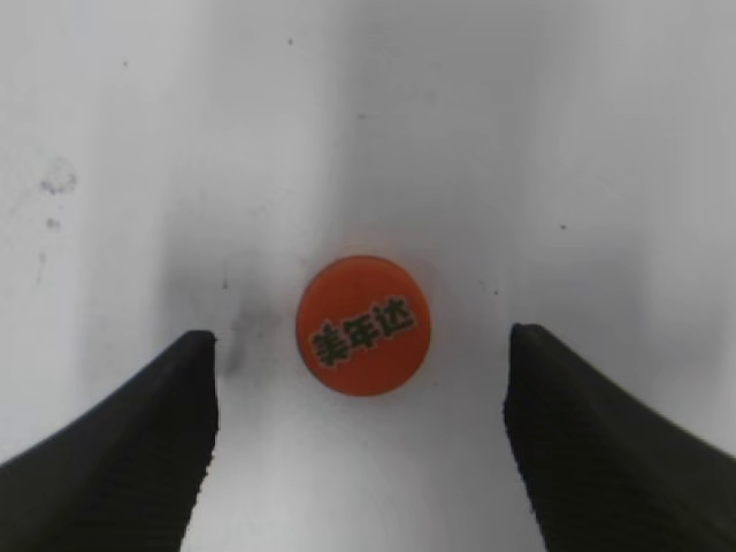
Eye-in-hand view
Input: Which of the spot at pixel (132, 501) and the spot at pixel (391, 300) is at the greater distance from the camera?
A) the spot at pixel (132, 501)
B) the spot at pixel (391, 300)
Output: B
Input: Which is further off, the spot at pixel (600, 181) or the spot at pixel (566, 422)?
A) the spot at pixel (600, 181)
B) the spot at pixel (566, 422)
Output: A
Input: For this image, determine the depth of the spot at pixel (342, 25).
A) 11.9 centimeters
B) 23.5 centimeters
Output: A
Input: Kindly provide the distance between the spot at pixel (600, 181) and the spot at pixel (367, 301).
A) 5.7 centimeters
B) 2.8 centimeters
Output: A
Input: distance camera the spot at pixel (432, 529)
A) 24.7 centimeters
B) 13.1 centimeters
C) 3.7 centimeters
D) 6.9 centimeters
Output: B
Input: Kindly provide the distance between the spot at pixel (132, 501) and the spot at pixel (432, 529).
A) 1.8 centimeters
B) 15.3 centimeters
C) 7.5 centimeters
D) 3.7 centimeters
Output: C
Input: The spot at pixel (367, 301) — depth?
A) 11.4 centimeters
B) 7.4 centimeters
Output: A
